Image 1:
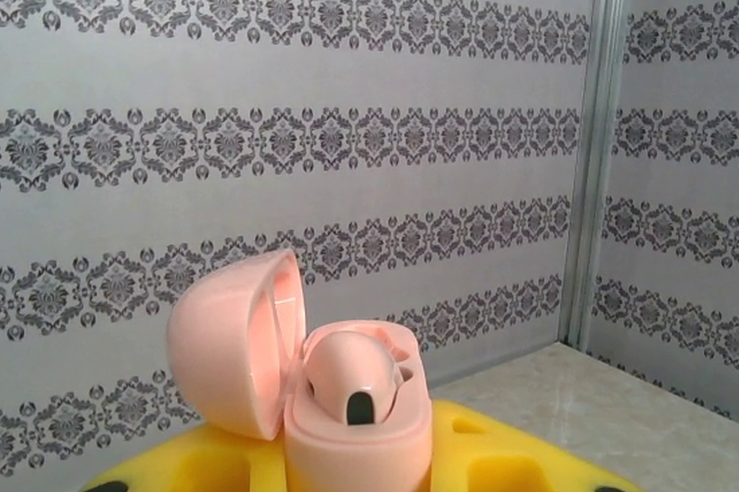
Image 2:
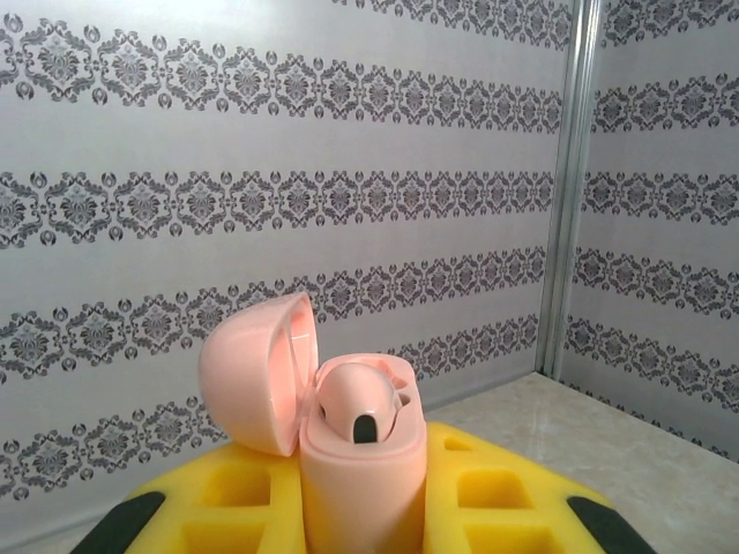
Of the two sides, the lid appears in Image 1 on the left.
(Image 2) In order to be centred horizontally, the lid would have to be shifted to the right.
